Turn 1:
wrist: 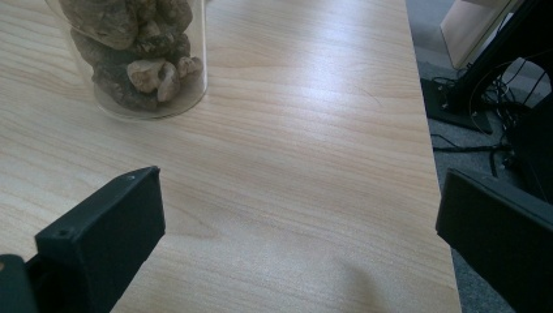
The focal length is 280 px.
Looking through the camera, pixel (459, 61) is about 160.6 centimeters away.
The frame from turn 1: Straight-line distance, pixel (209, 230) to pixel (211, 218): 0.5 centimeters.
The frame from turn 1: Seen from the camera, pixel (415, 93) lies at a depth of 20.1 centimeters.
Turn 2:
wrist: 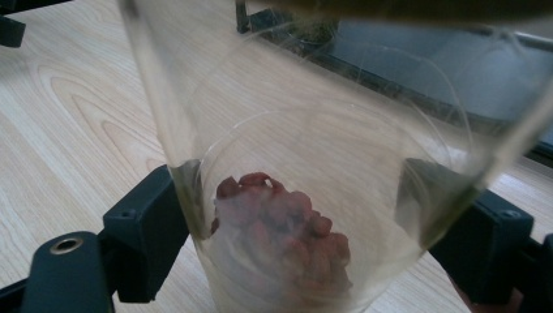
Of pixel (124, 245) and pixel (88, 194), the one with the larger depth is pixel (88, 194).
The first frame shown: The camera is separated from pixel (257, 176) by 13.6 centimeters.
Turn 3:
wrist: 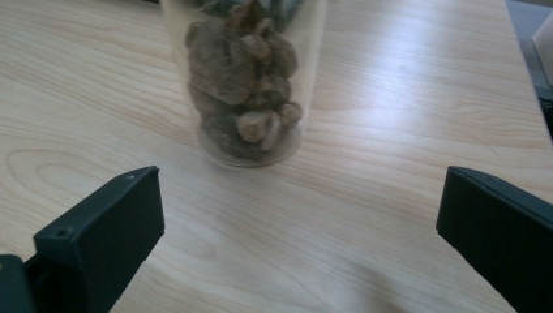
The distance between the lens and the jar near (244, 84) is 11.3 centimeters.
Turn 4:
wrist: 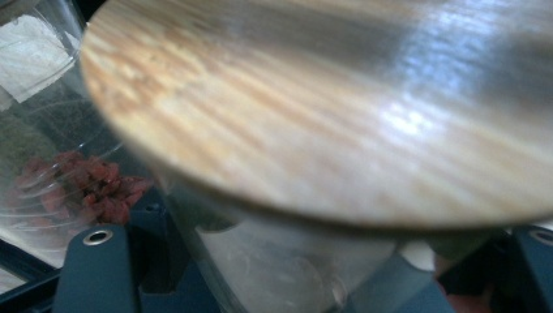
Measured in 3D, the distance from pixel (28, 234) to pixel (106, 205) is 3.2 centimeters.
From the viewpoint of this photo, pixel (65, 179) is 14.0 centimeters away.
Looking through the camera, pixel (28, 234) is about 12.4 centimeters away.
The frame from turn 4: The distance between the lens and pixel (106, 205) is 14.4 centimeters.
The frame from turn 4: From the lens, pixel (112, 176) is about 15.2 centimeters away.
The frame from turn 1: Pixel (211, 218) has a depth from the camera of 12.0 centimeters.
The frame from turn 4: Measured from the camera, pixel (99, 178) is 14.8 centimeters away.
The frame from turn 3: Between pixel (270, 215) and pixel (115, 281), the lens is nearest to pixel (115, 281).
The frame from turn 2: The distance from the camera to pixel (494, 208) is 6.8 centimeters.
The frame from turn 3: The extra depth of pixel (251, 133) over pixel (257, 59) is 2.3 centimeters.
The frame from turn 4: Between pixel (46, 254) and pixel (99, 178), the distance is 4.4 centimeters.
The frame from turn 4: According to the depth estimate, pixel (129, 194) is 15.4 centimeters from the camera.
